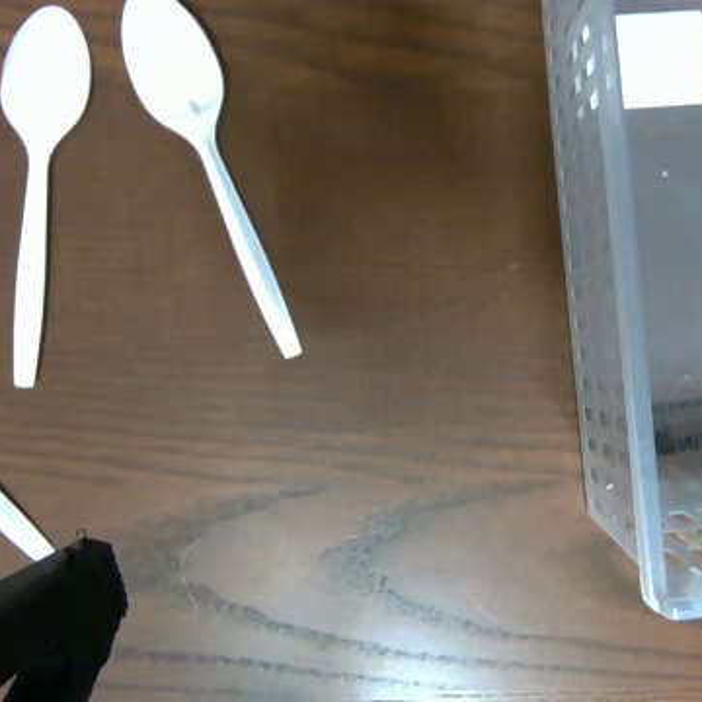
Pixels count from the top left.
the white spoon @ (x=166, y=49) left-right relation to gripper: Left.
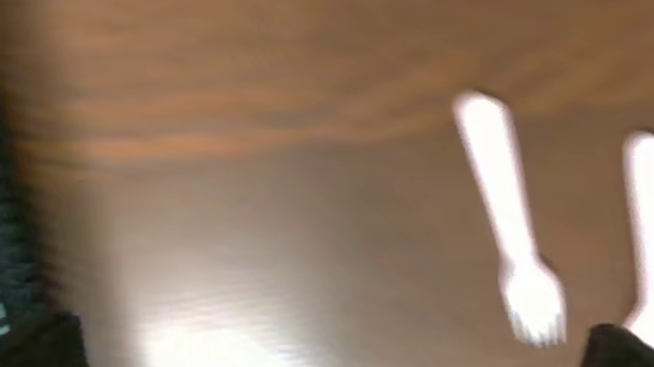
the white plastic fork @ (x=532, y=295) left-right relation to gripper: Right.
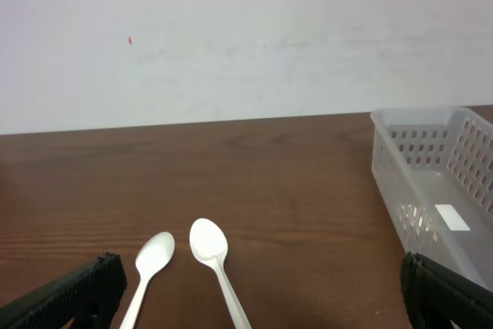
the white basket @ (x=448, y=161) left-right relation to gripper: Right.
